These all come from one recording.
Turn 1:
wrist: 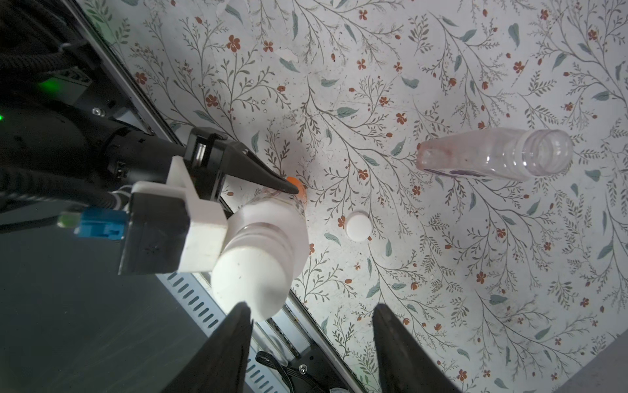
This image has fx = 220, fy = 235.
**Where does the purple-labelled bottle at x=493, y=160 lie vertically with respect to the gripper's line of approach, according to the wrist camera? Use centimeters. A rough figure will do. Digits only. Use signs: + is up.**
2

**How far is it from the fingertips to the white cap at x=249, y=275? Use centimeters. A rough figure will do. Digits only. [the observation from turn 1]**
5

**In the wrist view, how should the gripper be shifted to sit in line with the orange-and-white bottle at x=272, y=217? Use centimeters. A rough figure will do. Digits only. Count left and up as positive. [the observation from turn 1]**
[3, 0]

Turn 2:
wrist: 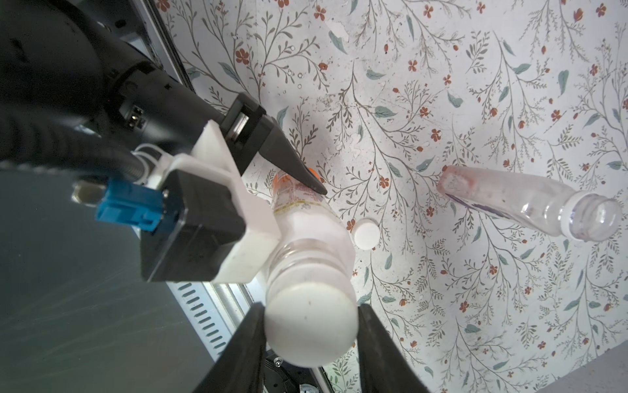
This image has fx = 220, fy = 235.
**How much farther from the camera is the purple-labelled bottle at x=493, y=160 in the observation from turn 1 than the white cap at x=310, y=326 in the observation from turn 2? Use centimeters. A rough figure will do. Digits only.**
13

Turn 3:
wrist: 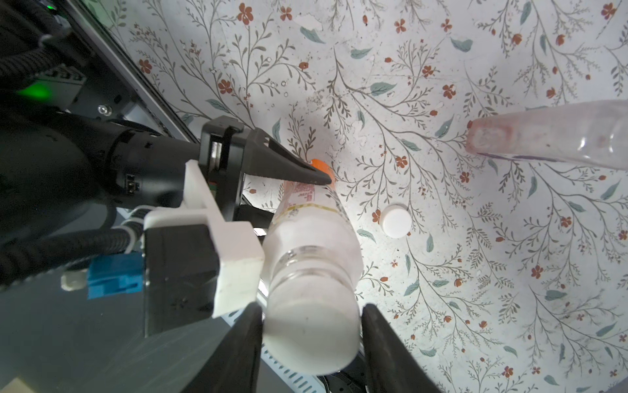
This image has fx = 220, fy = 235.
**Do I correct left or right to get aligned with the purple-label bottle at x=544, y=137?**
right

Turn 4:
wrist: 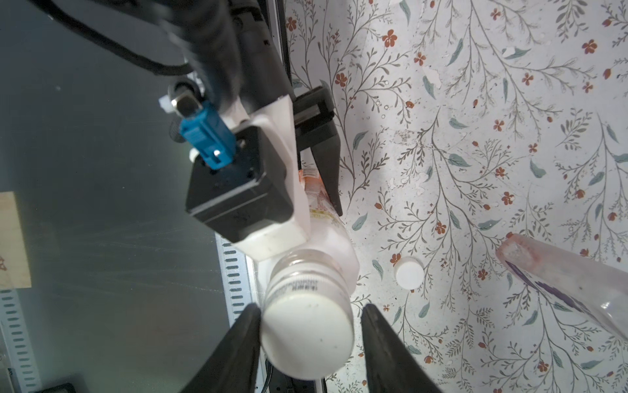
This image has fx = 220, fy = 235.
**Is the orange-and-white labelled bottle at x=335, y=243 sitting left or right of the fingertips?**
right

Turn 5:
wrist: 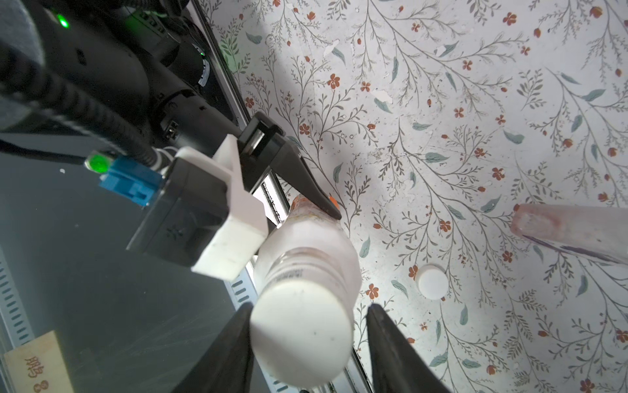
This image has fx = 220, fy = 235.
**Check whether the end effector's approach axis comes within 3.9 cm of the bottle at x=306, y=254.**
Yes.

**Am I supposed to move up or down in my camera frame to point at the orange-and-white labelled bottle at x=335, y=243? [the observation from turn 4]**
up

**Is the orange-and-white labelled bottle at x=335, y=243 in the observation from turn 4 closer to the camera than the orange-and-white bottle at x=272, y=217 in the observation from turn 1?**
Yes.

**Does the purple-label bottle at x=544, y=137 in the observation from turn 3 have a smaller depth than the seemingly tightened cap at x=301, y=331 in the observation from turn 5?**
No.

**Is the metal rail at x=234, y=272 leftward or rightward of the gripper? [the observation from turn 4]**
left

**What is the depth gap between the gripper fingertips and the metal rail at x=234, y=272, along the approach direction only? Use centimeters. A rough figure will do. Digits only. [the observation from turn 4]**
18

